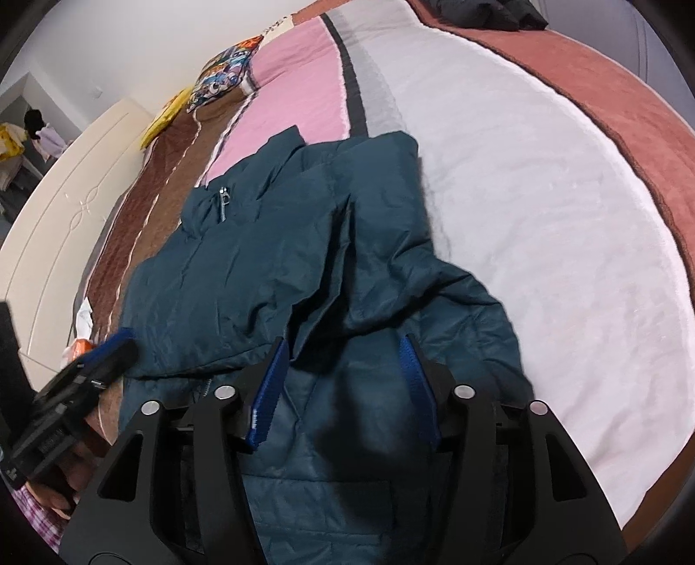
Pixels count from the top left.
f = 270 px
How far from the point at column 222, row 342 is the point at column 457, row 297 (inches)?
Straight line: 7.6in.
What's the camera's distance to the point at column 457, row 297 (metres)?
Roughly 0.177m from the viewpoint.
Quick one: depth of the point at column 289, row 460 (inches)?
The point at column 289, row 460 sits about 6.4in away.
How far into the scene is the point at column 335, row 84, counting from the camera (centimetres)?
48.0cm.
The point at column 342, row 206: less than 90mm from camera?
Nope
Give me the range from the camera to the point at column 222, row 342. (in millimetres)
Looks like 207mm.
